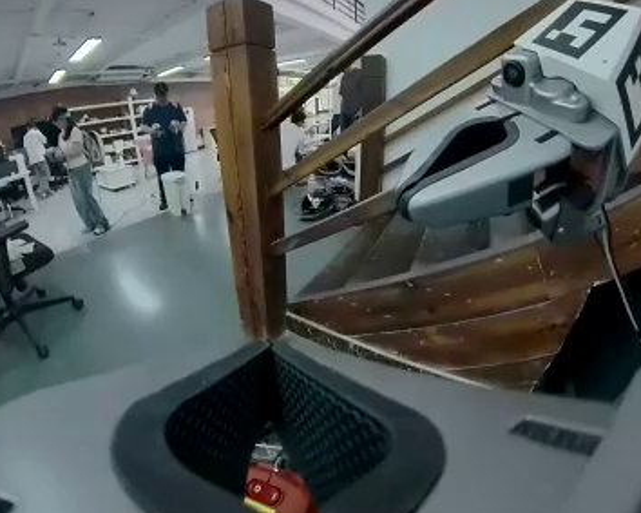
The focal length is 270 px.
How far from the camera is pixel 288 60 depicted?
4.520m

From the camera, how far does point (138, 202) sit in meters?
3.534

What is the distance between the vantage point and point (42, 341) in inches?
37.22

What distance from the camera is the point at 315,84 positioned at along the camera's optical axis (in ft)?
2.029

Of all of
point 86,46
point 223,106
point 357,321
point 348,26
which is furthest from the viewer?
point 348,26

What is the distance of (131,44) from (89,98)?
2029 millimetres

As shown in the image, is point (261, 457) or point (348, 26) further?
point (348, 26)

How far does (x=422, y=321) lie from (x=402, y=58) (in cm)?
170.9

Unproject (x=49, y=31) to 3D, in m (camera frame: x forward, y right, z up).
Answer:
(1.719, -3.473, 2.875)

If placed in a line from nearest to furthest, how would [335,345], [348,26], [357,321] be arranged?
[357,321] → [335,345] → [348,26]

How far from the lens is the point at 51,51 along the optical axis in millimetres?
2238

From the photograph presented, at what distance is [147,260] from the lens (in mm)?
1715

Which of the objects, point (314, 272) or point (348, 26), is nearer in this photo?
point (314, 272)

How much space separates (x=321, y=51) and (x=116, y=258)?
548.9 centimetres

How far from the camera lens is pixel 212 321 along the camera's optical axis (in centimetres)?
127.8

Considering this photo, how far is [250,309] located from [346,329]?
1.285ft

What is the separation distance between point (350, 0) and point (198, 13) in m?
3.814

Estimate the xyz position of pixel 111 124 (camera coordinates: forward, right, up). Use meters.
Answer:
(4.174, -4.285, 2.661)

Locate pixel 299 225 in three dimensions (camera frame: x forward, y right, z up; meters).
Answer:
(2.276, -0.171, 0.256)

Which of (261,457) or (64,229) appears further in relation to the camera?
(64,229)

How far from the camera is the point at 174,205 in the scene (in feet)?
7.793

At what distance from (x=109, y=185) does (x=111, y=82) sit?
2.541 meters

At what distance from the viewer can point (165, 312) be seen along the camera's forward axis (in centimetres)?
128.9
